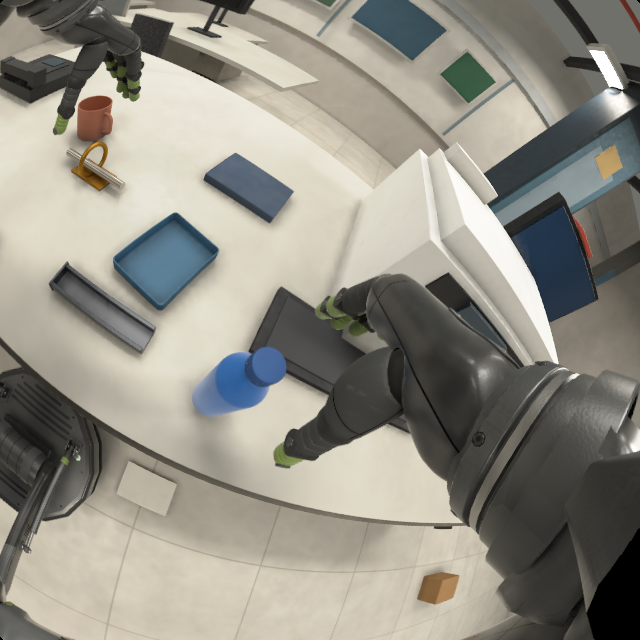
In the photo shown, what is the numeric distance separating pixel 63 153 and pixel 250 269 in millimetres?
622

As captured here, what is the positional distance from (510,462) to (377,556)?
184.5 cm

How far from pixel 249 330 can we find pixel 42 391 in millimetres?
782

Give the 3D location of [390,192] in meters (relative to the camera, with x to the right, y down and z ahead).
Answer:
(0.217, -0.393, 0.755)

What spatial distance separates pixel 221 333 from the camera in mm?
493

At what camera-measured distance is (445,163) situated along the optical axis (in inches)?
23.77

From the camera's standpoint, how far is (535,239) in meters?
0.798

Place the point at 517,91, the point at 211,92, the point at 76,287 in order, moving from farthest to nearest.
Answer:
the point at 517,91 → the point at 211,92 → the point at 76,287

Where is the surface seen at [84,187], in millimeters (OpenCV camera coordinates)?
(-532, -299, 396)

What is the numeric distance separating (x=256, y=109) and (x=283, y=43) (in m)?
3.362

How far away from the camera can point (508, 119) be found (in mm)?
2426

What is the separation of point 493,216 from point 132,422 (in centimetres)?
112.1

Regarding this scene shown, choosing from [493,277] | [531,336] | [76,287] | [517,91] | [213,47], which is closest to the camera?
[76,287]

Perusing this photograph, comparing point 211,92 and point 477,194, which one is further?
point 211,92

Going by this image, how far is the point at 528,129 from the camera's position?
2.390 m

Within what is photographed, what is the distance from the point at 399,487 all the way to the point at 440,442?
2.215 feet

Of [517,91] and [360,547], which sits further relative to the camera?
[517,91]

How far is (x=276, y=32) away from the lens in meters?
2.224

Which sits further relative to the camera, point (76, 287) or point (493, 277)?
point (493, 277)

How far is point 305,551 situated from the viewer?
3.325 feet

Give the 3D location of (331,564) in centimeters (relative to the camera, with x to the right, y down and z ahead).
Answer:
(6.2, 131.3, 104.0)

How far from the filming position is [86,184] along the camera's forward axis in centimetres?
40.0

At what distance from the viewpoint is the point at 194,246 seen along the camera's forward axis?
520mm
